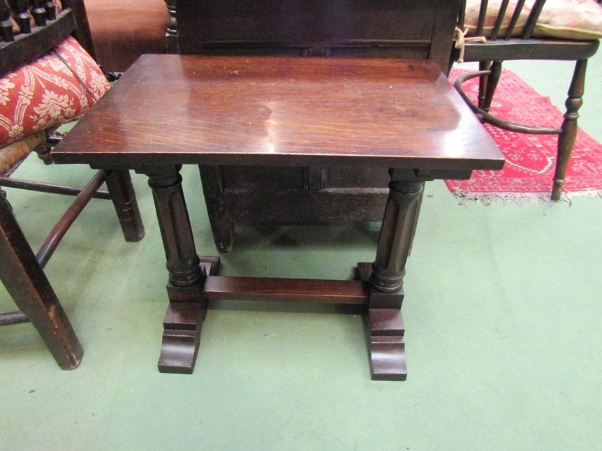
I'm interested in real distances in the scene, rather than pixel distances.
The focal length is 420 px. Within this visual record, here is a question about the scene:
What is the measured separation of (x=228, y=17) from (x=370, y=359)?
3.00 ft

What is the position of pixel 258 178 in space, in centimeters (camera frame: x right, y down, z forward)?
(-13, -14, 127)

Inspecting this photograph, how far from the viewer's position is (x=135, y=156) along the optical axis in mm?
680

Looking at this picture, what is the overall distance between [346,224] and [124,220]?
74 centimetres

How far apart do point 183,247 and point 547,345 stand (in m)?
0.96

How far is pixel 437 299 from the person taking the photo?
122cm

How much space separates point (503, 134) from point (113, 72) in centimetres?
181

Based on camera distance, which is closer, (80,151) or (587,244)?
(80,151)

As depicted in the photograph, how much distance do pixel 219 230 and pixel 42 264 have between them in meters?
0.50

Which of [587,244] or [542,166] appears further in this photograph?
[542,166]

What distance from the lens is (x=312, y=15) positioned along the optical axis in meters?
1.05

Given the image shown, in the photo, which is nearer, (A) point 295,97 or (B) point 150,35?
(A) point 295,97

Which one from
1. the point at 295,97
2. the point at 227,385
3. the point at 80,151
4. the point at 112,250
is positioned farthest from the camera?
the point at 112,250

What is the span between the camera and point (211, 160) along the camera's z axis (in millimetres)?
685

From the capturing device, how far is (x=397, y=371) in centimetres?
101

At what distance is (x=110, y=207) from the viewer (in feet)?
5.22

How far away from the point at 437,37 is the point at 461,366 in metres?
0.82

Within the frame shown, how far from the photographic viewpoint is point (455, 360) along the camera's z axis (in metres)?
1.06

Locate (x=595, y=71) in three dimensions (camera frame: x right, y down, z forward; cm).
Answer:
(193, -101, 278)

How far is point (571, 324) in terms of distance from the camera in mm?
1149

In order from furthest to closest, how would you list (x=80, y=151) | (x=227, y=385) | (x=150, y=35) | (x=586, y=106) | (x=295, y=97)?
(x=586, y=106)
(x=150, y=35)
(x=227, y=385)
(x=295, y=97)
(x=80, y=151)

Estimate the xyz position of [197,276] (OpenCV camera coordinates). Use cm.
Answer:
(-27, 13, 109)

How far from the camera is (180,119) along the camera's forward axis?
761mm
